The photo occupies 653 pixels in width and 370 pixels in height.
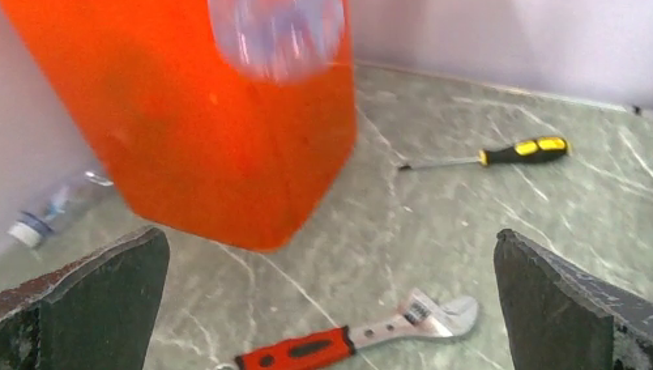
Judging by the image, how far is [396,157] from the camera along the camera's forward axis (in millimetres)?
715

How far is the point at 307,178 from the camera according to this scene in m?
0.631

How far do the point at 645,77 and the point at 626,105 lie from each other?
5.0cm

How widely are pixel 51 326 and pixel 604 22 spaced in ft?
2.531

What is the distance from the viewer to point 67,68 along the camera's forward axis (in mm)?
542

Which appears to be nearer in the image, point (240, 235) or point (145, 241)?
point (145, 241)

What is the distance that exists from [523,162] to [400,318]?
10.28 inches

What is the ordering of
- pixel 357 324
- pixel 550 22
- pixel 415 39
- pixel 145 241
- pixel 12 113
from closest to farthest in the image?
pixel 145 241 → pixel 357 324 → pixel 12 113 → pixel 550 22 → pixel 415 39

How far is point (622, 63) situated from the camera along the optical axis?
72.9cm

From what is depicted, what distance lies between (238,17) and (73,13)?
35.1 cm

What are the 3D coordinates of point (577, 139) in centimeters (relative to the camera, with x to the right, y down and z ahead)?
(31.4, -5.7, 68.6)

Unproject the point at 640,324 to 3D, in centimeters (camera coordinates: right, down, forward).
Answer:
(4.7, 2.1, 8.3)

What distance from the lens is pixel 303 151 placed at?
606mm

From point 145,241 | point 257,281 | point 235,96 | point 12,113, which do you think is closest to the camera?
point 145,241

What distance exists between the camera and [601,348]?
0.276 feet

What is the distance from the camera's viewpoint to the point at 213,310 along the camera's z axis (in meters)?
0.587

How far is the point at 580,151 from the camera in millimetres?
670

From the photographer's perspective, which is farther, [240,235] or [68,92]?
[240,235]

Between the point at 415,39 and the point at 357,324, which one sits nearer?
the point at 357,324

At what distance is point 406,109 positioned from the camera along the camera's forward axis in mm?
785

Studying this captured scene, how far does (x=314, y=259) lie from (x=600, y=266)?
0.959 feet

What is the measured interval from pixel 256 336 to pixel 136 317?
1.446 feet

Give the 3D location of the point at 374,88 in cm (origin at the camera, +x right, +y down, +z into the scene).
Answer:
(7.2, -14.4, 83.4)
